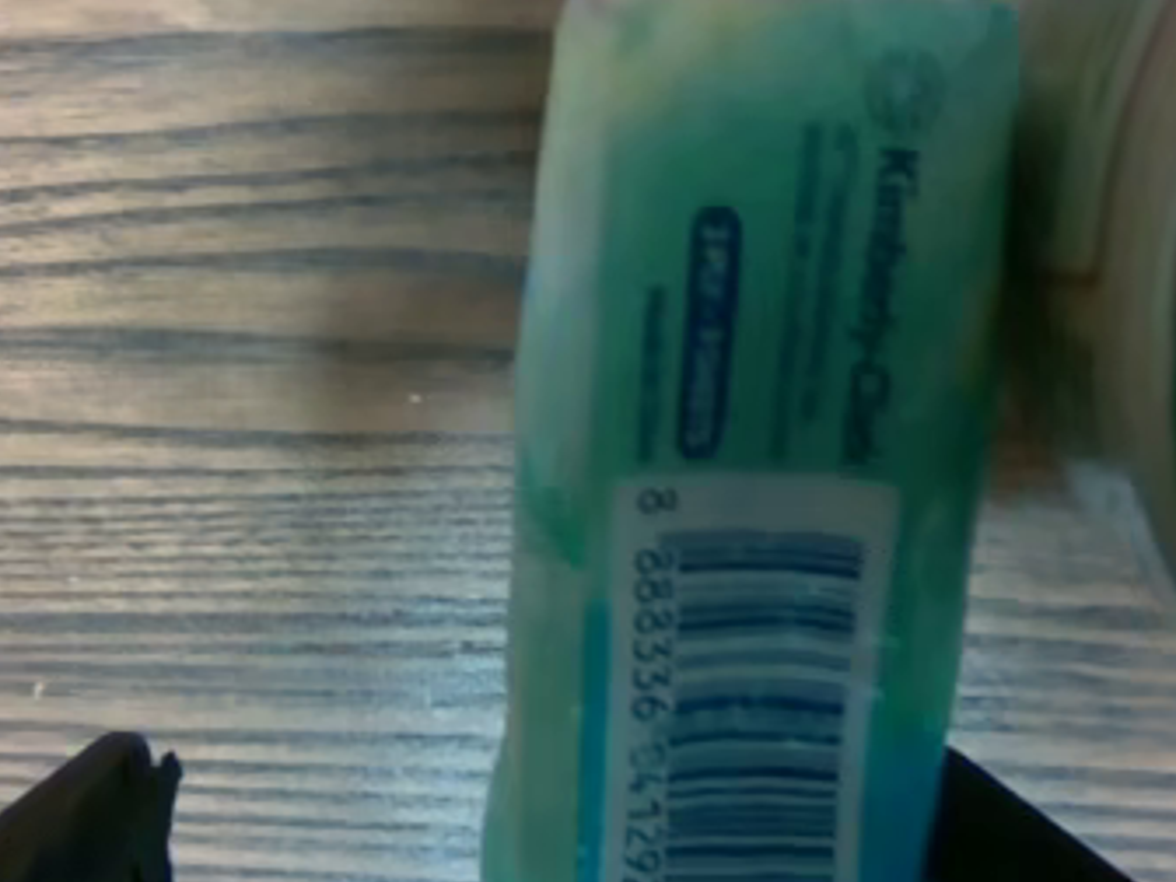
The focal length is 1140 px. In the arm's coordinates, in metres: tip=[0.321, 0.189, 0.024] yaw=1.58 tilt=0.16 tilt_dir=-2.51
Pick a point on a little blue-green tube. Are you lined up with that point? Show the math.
Little blue-green tube: at (768, 232)
Spot straight below the gripper: (588, 613)
Gap right in the image ≈ 0.012 m
Gap up in the image ≈ 0.052 m
Image right, in the arm's axes = (cos(yaw), sin(yaw)) = (cos(1.58), sin(1.58)) = (-0.009, 1.000)
Image up, in the arm's axes = (-sin(yaw), cos(yaw)) = (-1.000, -0.009)
Move = gap right · image right + gap up · image up = 0.012 · (-0.009, 1.000) + 0.052 · (-1.000, -0.009) = (-0.052, 0.012) m
Target = tip + move = (0.321, 0.189) + (-0.052, 0.012) = (0.269, 0.201) m
Length of the move = √((-0.052)² + 0.012²) = 0.053 m
Lined up (within 0.02 m)? 0.053 ≥ 0.02, so no
